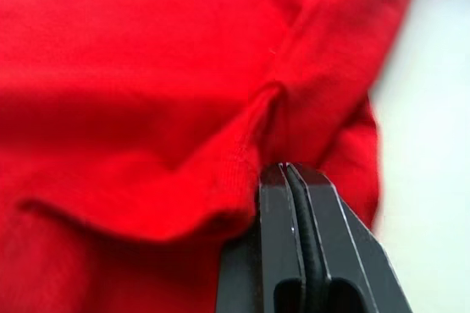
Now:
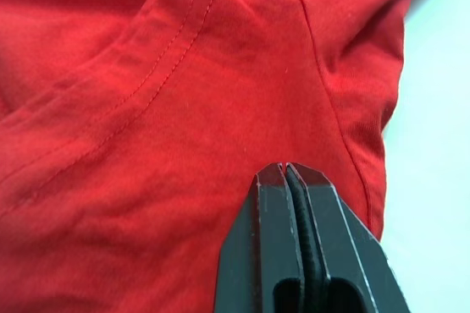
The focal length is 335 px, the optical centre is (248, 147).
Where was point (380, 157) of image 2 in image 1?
hidden
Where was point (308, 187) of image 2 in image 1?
on the gripper
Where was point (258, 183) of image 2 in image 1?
on the gripper
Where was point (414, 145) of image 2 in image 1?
[389, 225]
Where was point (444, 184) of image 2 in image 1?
[432, 266]
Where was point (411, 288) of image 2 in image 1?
out of view
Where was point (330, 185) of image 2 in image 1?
on the gripper
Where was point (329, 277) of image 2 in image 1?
on the gripper
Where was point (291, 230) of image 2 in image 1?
on the gripper
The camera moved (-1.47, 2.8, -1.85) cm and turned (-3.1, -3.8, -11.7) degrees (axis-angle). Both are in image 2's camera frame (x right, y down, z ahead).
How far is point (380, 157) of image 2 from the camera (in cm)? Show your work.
In image 1: hidden, so can't triangulate
Depth by eye ≈ 10.9 cm
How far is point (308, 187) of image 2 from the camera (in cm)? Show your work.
In image 1: it moves with the camera, so can't triangulate
Depth by eye ≈ 7.3 cm
